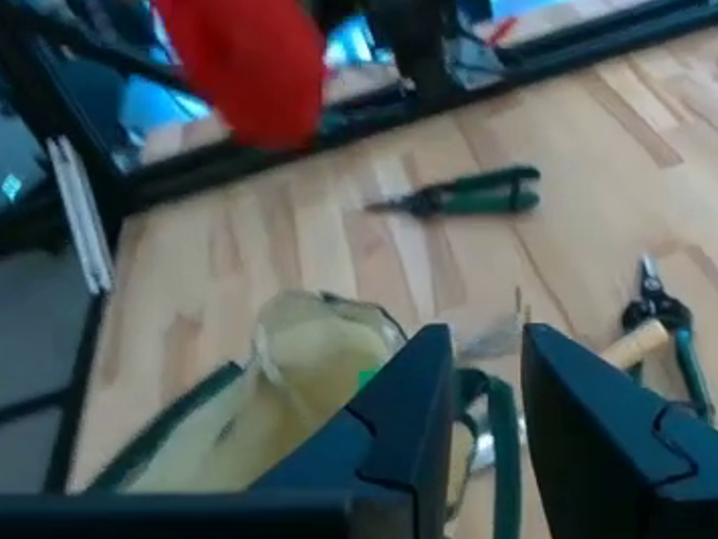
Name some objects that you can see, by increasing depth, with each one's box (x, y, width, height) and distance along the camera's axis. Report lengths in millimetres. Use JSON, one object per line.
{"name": "wooden handled garden tool", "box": [470, 319, 200, 155], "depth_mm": 411}
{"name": "green handled garden snips", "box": [621, 256, 95, 168], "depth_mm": 463}
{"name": "green handled garden snips", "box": [365, 166, 176, 52], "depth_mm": 591}

